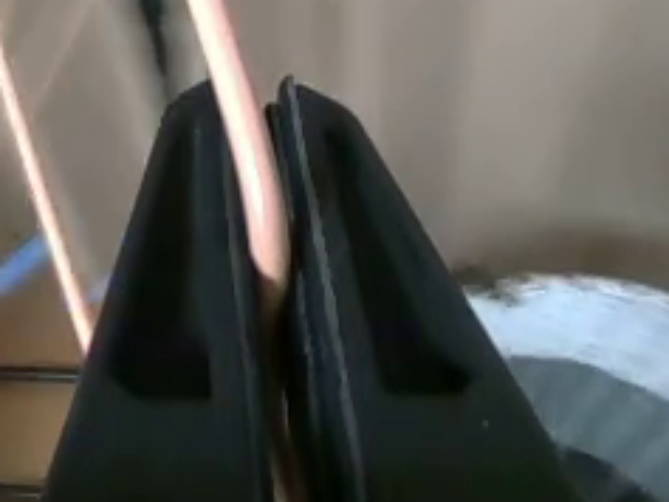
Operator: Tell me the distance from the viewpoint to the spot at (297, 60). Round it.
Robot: Looks like 0.89 metres.
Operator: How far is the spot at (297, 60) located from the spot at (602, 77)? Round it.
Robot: They're about 0.29 metres apart.
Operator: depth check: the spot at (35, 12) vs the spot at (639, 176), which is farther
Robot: The spot at (639, 176) is further.
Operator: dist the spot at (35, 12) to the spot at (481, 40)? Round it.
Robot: ~0.43 metres
